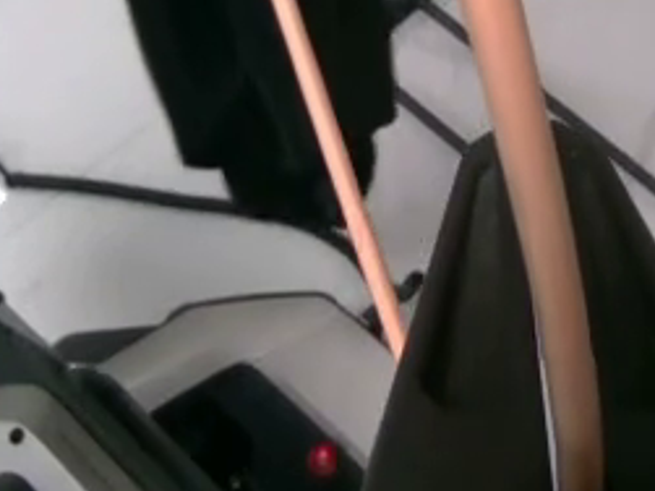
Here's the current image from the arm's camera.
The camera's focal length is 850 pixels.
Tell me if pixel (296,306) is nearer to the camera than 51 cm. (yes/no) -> No
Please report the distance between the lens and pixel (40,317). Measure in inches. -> Estimated at 47.8 in.
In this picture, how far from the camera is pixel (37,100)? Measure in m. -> Around 1.327 m.
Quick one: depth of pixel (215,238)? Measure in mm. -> 1213 mm from the camera.
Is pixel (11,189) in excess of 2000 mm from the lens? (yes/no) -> No
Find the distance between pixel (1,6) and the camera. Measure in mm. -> 1398 mm or so.
